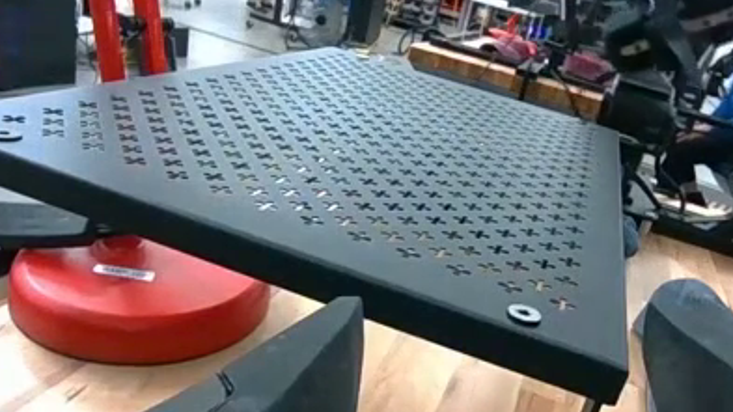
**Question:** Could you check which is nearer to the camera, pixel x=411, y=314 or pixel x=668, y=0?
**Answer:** Pixel x=411, y=314

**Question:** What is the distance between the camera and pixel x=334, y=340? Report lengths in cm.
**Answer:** ~8.7 centimeters

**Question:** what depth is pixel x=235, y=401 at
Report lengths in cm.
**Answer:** ~6.9 centimeters

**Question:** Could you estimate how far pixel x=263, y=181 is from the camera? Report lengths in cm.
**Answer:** ~20.2 centimeters

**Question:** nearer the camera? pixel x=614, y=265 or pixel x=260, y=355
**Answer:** Pixel x=260, y=355

